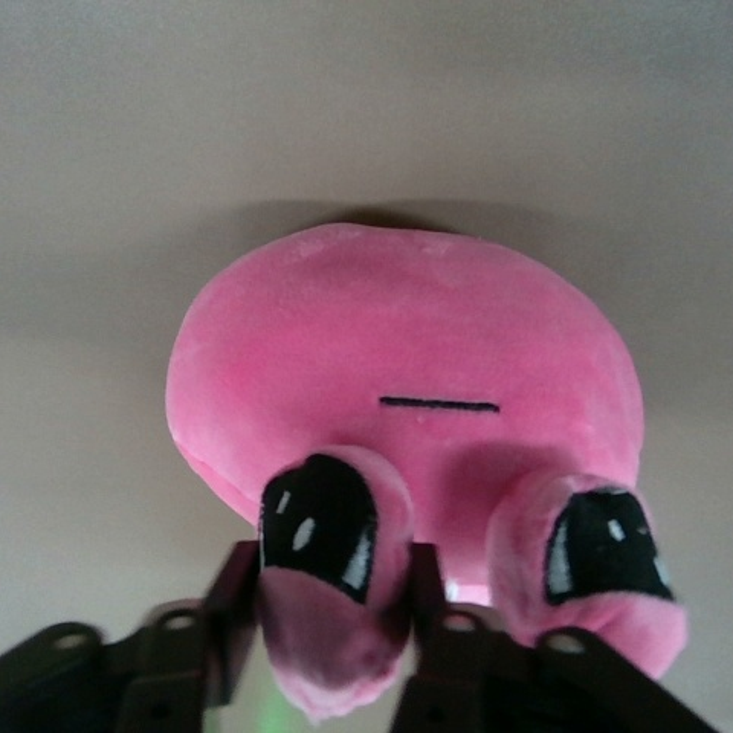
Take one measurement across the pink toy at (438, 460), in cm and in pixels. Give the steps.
Physical size ~ 14.6 cm
Opposite edges: (226, 503), (642, 420)
Size in the image = sqrt((642 - 226)**2 + (503 - 420)**2) = 424 px
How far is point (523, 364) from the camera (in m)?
0.179
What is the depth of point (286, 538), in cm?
14.3
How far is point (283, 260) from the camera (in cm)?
21.4
